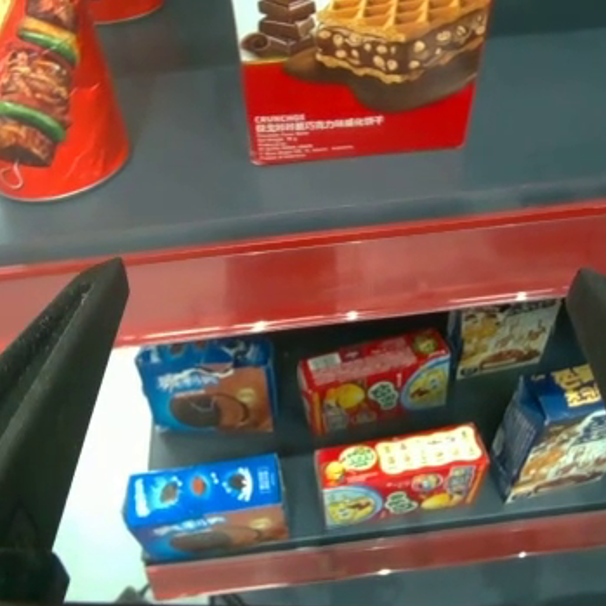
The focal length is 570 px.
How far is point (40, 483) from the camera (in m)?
0.09
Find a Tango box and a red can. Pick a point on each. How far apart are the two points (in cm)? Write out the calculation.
Tango box: at (358, 63), depth: about 22.4 cm
Red can: at (7, 51), depth: about 20.9 cm
Gap across the image: about 13.2 cm
Depth gap = 22.4 - 20.9 = 1.5 cm
Straight-line distance = sqrt(gap across the image^2 + depth gap^2) = sqrt(13.2^2 + 1.5^2) = 13.3 cm
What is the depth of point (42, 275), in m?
0.23
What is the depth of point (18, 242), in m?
0.24
